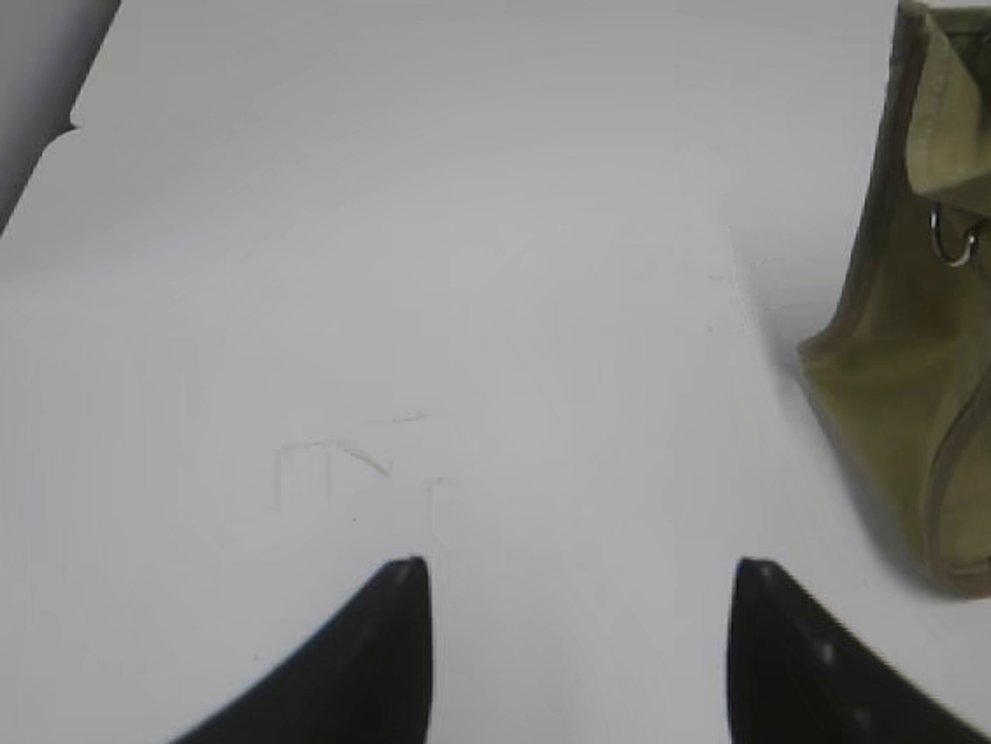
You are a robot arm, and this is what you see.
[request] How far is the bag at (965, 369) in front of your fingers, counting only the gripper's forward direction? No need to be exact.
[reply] 19 cm.
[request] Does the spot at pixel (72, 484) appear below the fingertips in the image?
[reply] No.
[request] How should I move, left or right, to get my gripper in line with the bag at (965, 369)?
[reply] Right.
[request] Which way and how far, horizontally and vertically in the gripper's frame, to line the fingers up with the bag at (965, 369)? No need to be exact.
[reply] Right by 14 cm / down by 3 cm.
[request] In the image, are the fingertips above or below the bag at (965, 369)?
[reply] Below.
